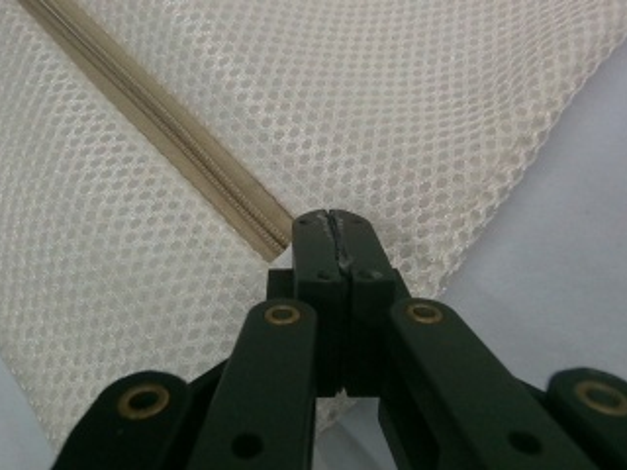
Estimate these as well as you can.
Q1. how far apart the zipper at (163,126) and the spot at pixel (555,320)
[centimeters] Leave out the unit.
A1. 11.4

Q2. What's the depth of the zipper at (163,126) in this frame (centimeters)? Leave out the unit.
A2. 12.0

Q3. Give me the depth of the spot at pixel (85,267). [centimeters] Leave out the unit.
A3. 9.9

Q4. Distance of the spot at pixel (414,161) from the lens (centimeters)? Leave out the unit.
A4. 10.4

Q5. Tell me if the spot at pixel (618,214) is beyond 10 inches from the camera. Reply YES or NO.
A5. NO

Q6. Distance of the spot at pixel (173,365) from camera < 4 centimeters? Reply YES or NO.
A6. NO

